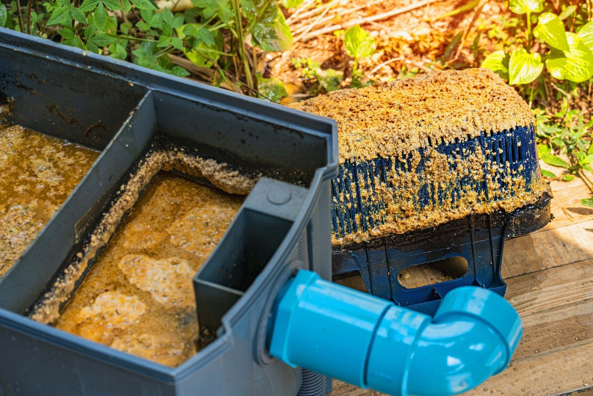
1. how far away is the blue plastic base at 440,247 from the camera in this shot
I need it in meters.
Roughly 0.945 meters from the viewpoint.
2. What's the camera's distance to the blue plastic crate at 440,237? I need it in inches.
It's about 36.9 inches away.
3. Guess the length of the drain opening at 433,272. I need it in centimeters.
close to 8.3 centimeters
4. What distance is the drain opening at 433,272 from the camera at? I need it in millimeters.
Roughly 994 millimeters from the viewpoint.
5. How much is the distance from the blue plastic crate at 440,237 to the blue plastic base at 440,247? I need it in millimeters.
~13 millimeters
